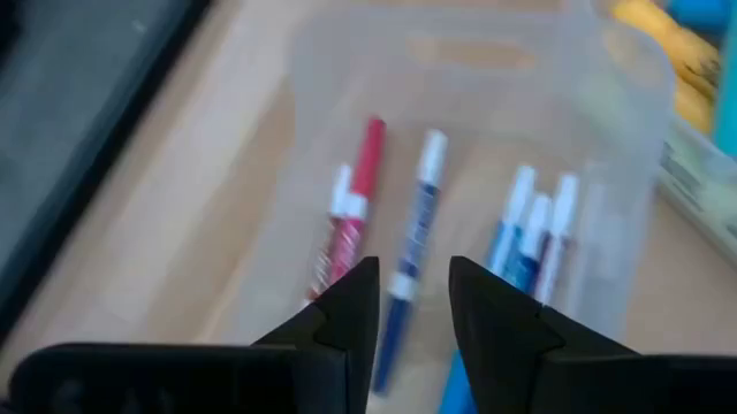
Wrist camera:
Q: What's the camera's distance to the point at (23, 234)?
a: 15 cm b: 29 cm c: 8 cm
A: b
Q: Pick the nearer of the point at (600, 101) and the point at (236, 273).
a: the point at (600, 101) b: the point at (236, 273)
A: a
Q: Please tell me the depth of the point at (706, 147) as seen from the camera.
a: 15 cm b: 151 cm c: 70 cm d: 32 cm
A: a
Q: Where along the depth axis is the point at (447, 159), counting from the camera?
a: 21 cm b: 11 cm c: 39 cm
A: a
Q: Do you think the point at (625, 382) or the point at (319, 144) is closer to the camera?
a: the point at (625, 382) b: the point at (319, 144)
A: a
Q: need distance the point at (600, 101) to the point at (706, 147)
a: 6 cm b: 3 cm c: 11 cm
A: a
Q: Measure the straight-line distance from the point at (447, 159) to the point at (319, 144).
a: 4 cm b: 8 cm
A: b
